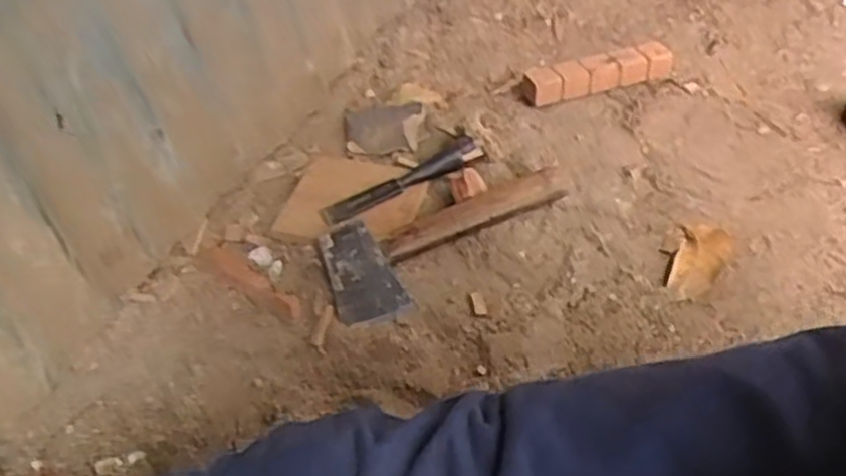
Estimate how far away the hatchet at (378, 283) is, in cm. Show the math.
Opposite edges: (319, 253), (570, 186)
Actual size ≈ 26.2 cm
Size in the image = √((570 − 319)² + (253 − 186)²) = 260 px
Focal length ≈ 800 px
Distance = focal length × actual size / size in the image = 800 × 26.2 / 260 = 80.6 cm
